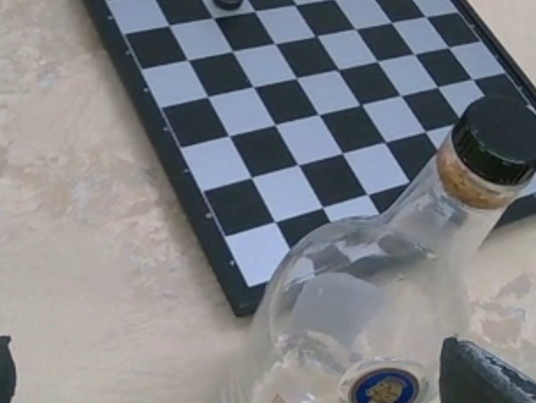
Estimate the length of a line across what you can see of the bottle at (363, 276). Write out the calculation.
Actual size ≈ 7.5 cm
Endpoints: (295, 245), (466, 323)
Apparent size = √((466 − 295)² + (323 − 245)²) = 188 px
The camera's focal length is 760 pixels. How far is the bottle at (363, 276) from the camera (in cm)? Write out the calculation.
Distance from the camera = focal length × actual size / apparent size = 760 × 7.5 / 188 = 30.3 cm
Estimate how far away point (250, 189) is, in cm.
48.9
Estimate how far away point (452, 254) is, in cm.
26.6
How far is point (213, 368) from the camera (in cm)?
43.8
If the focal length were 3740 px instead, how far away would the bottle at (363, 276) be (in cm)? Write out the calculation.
Distance from the camera = focal length × actual size / apparent size = 3740 × 7.5 / 188 = 149.2 cm
